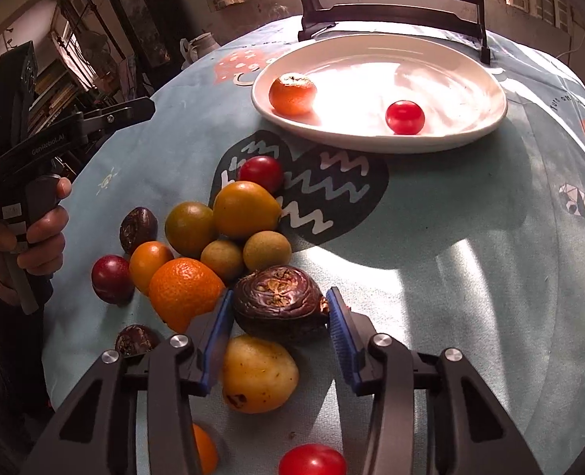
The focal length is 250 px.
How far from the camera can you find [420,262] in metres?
0.123

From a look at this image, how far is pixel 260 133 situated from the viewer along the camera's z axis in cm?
21.8

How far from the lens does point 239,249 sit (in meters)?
0.143

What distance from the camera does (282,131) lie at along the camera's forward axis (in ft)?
0.692

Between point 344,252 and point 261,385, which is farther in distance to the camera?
point 344,252

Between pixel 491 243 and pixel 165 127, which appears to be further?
pixel 165 127

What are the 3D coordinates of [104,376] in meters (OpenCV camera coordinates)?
(-0.057, 0.044, 0.050)

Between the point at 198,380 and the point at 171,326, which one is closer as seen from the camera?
the point at 198,380

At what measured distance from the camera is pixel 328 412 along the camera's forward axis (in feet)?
0.322

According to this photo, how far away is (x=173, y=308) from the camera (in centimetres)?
10.8

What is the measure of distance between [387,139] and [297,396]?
0.488 ft

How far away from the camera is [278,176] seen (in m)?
0.169

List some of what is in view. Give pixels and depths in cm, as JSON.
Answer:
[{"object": "wrinkled dark brown fruit", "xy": [279, 299], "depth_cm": 10.5}]

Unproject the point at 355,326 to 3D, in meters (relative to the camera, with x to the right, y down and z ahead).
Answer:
(0.024, 0.034, 0.087)

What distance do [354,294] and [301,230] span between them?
0.179 feet

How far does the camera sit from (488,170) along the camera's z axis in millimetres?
135

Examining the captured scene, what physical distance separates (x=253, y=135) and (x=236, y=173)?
50 millimetres

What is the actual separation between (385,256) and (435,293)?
36 millimetres
